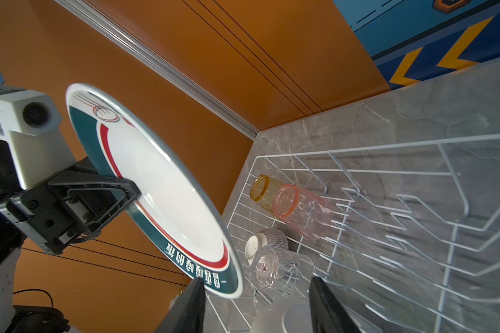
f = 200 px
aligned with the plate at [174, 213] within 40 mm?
no
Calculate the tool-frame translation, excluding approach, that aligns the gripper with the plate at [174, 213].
left 76 mm, then down 26 mm
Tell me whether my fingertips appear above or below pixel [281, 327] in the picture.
above
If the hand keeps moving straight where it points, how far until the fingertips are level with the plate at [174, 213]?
87 mm
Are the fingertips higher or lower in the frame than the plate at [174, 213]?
lower
